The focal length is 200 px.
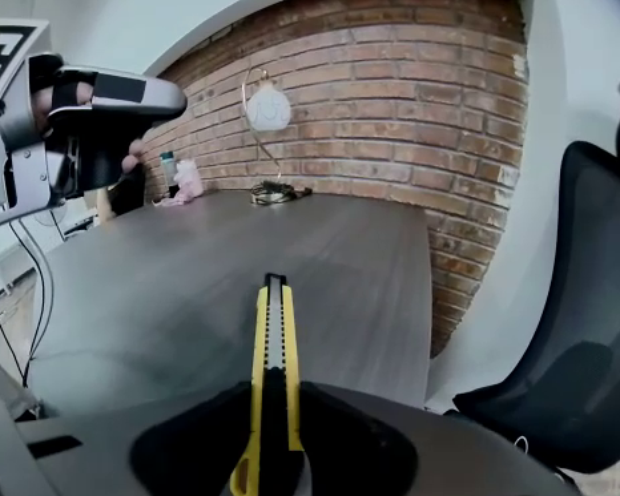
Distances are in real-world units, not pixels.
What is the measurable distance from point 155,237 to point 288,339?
0.459 meters

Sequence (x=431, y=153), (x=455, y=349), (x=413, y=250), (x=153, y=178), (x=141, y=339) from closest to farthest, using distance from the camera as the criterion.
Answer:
(x=141, y=339)
(x=413, y=250)
(x=431, y=153)
(x=455, y=349)
(x=153, y=178)

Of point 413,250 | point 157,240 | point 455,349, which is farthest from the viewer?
point 455,349

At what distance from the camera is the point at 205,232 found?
40.5 centimetres

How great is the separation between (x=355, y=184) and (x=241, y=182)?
1.591 feet

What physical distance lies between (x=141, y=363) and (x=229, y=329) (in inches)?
3.42

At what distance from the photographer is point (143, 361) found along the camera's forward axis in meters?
0.120

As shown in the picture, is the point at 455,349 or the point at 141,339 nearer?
the point at 141,339

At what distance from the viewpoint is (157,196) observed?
1.173m

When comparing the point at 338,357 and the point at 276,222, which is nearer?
the point at 338,357

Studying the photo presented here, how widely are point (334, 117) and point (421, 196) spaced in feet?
1.136

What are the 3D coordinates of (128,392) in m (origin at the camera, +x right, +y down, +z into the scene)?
(-0.138, 0.107, 0.090)

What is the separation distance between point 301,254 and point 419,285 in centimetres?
16.7

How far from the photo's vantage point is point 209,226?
17.09 inches

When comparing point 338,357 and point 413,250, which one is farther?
point 413,250

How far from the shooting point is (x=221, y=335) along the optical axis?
157 mm

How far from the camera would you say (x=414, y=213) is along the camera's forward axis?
527mm

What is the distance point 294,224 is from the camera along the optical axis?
43.0cm

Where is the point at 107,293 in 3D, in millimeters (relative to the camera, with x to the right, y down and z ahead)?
(-296, 54, 202)

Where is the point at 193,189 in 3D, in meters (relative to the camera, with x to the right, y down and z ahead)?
(-0.496, -0.273, 0.790)

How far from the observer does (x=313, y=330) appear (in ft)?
0.555

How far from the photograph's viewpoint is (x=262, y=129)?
57.7 cm

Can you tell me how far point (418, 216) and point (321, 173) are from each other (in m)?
0.340
